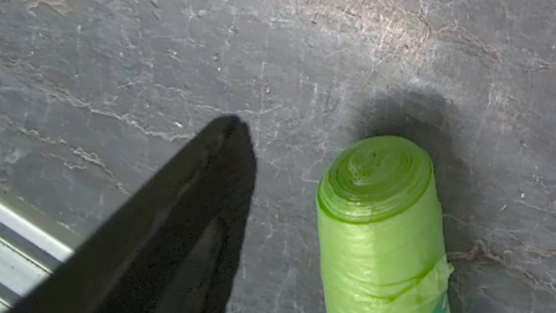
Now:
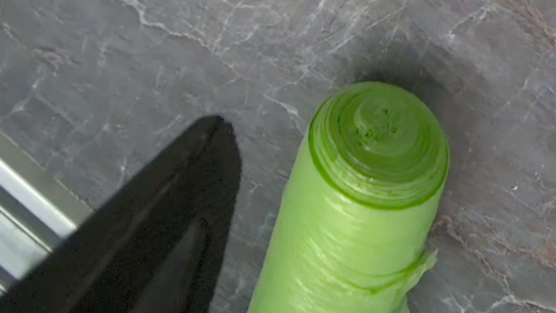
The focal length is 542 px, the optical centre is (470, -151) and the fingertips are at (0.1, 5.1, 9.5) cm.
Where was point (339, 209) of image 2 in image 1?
[347, 236]
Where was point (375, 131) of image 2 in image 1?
[363, 169]
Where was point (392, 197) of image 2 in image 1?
[380, 211]
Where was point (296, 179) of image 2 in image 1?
[321, 231]
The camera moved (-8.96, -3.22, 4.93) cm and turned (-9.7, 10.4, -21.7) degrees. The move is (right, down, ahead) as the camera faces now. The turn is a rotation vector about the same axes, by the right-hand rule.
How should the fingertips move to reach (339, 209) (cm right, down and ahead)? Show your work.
In image 1: (347, 236)
Lens distortion: small
Without the rotation = (347, 236) rotated by (9.7, -10.4, 21.7) degrees = (137, 50)
Parallax in x = 137 - 339 = -202 px
Pixels from centre = 137 - 470 = -333 px
Depth = (focal length × move right - pixels from centre × move ahead) / parallax = (542 × (-8.96) - (-333) × 4.93) / (-202) = (-4856.32 - (-1641.69)) / (-202) = -3214.63 / (-202) = 15.9 cm
Right of the camera ≈ -3.9 cm
Down from the camera ≈ 9.9 cm
From the fingertips = (right, down, depth) - fingertips = (-3.9, 9.9, 15.9) - (0.1, 5.1, 9.5) = (-4.0, 4.8, 6.4) cm
Between the fingers? no
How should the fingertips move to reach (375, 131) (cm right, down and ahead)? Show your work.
In image 1: (363, 169)
Lens distortion: small
Without the rotation = (363, 169) rotated by (9.7, -10.4, 21.7) degrees = (174, -3)
Parallax in x = 174 - 375 = -201 px
Pixels from centre = 174 - 470 = -296 px
Depth = (focal length × move right - pixels from centre × move ahead) / parallax = (542 × (-8.96) - (-296) × 4.93) / (-201) = (-4856.32 - (-1459.28)) / (-201) = -3397.04 / (-201) = 16.9 cm
Right of the camera ≈ -3.0 cm
Down from the camera ≈ 8.2 cm
From the fingertips = (right, down, depth) - fingertips = (-3.0, 8.2, 16.9) - (0.1, 5.1, 9.5) = (-3.1, 3.1, 7.4) cm
Between the fingers? no
